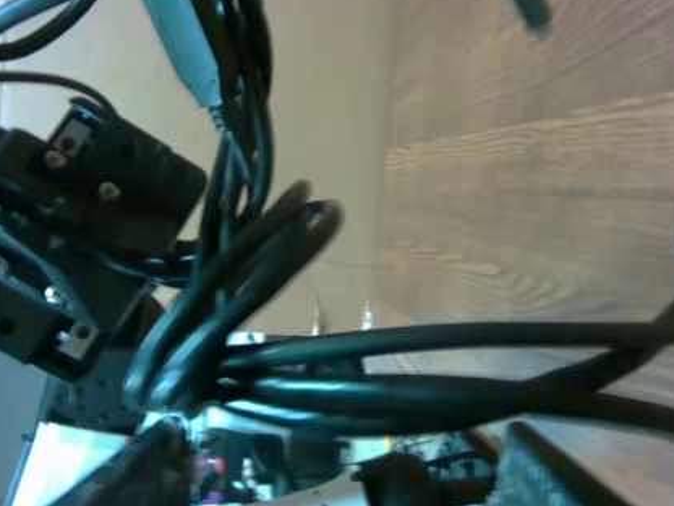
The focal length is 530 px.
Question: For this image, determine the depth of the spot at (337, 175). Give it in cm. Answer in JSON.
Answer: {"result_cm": 101.3}

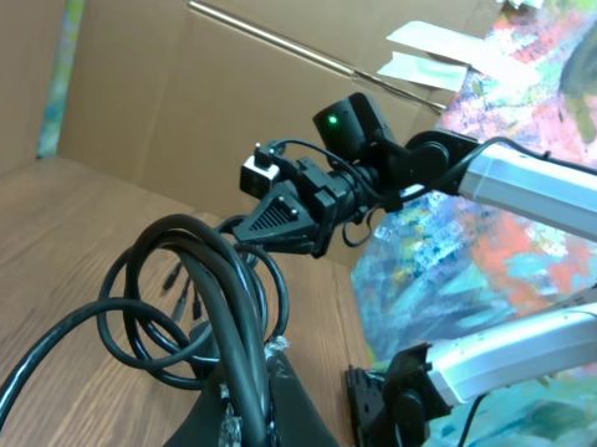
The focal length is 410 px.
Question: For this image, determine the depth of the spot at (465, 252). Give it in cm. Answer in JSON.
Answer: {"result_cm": 107.2}

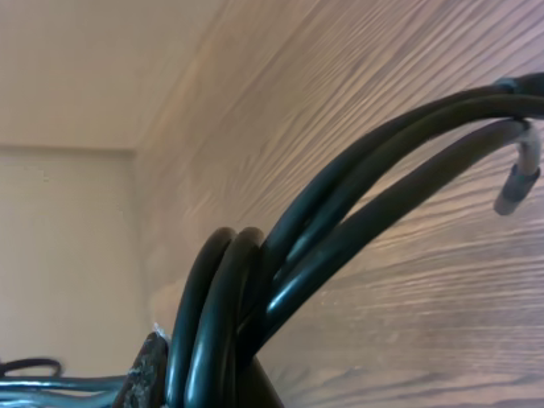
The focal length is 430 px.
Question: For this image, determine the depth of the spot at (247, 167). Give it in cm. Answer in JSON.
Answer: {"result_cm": 61.0}

